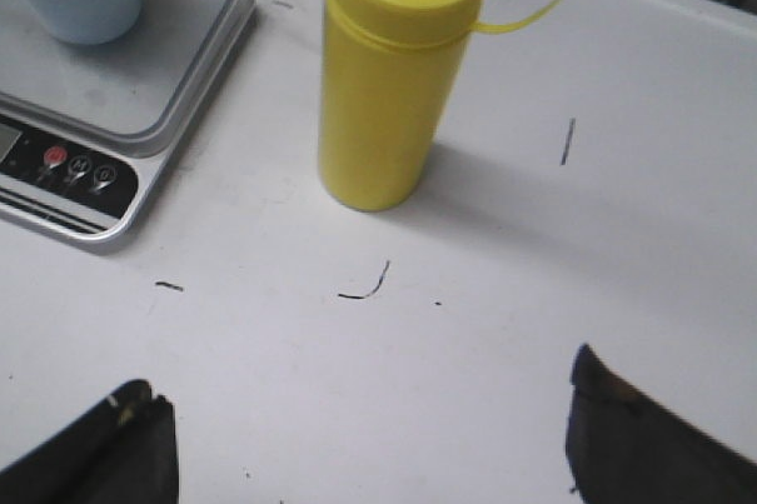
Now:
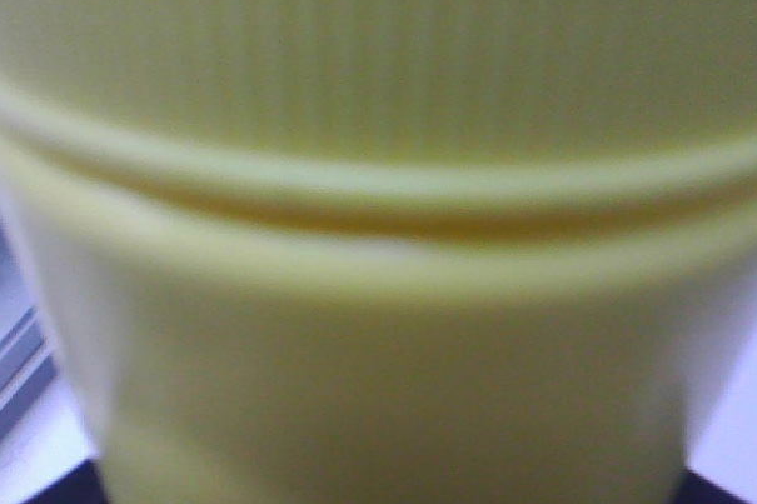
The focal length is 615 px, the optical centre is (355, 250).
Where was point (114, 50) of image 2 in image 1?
out of view
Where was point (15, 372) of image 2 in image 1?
[198, 90]
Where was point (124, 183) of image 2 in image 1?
out of view
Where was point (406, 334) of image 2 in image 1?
out of view
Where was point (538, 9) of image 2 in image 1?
out of view
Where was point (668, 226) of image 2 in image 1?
out of view
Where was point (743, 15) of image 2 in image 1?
out of view
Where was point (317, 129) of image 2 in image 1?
out of view
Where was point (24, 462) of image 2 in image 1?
[209, 155]
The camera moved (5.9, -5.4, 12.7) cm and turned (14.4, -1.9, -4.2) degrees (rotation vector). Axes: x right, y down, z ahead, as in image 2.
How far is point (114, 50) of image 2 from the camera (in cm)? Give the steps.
Match in image 1: out of view, so can't triangulate
Estimated depth ≈ 9.1 cm
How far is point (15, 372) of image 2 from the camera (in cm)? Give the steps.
Match in image 1: (198, 90)
Lens distortion: small
Without the rotation = (198, 90) rotated by (-14.4, 1.9, 4.2) degrees = (231, 239)
Parallax in x = 231 − 15 = 216 px
Pixels from centre = 231 − 355 = -124 px
Depth = (focal length × move right − pixels from centre × move ahead) ÷ parallax = (615 × 5.9 − (-124) × 12.7) ÷ 216 = (3628.5 − (-1574.8)) ÷ 216 = 5203.3 ÷ 216 = 24.1 cm
